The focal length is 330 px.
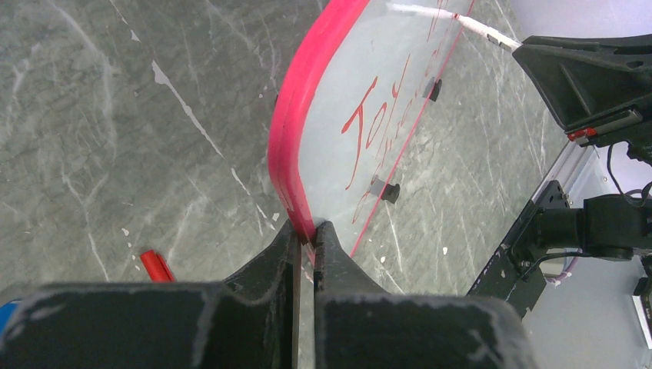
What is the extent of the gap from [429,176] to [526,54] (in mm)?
194

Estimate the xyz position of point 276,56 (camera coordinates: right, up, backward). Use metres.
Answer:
(-0.051, 0.136, -0.344)

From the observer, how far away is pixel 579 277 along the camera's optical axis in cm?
61.4

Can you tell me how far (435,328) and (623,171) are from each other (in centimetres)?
90.8

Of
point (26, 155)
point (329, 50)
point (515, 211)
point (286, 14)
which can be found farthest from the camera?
point (515, 211)

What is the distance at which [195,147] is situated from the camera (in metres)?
0.296

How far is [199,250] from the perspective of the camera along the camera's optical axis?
290 millimetres

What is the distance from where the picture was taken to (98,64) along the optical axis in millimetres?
264

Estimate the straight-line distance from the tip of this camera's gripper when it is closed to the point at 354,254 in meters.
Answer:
0.232

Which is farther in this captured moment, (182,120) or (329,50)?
(182,120)

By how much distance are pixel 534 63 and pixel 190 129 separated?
0.303 metres

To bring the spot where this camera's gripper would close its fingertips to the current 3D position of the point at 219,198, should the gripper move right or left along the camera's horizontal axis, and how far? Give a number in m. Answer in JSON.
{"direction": "left", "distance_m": 0.090}

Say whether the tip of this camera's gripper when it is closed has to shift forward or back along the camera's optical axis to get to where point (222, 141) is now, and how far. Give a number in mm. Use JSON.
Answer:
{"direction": "forward", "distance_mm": 160}

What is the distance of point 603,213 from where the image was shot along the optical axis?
44.8cm

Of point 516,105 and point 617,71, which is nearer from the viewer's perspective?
point 617,71

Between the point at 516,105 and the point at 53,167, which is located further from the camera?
the point at 516,105

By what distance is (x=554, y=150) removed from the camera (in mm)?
619

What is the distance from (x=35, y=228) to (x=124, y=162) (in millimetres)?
75

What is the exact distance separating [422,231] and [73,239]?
0.362 m

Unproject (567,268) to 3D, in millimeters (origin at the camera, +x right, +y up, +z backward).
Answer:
(424, -143, -574)

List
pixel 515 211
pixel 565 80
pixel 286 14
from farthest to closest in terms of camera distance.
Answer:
pixel 515 211, pixel 286 14, pixel 565 80

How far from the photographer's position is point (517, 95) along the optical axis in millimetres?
574

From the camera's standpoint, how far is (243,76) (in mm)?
325

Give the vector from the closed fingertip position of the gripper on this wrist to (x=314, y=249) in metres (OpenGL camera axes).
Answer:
(0.003, -0.002, 0.045)

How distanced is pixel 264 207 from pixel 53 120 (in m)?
0.179

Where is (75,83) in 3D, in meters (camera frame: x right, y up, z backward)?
(-0.195, 0.081, -0.256)

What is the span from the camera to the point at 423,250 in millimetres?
423
